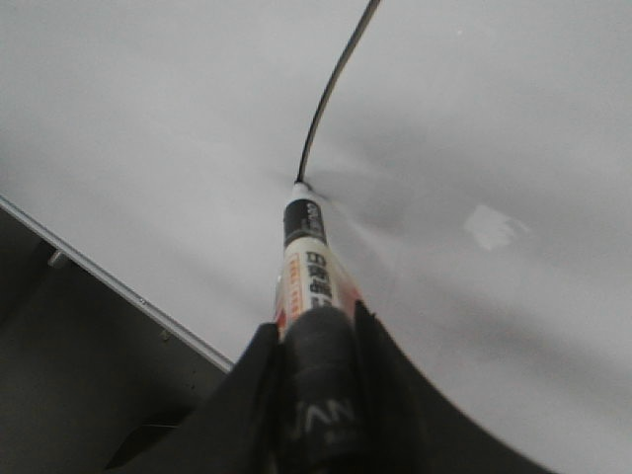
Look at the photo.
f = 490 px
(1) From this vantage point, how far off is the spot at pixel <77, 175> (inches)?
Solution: 13.2 inches
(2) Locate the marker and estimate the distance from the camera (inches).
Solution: <307, 270>, 5.4 inches
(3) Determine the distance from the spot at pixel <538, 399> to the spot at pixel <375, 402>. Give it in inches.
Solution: 6.3 inches
